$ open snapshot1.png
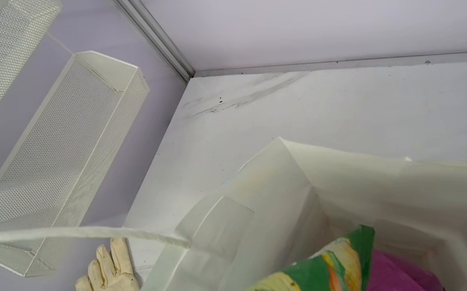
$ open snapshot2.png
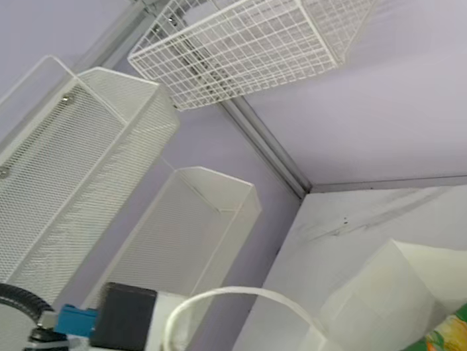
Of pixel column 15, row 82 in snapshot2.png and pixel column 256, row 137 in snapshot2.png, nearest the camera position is pixel column 15, row 82 in snapshot2.png.
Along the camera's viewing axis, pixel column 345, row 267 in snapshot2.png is 68.3 cm out.
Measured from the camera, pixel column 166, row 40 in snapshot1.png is 68.1 cm away.
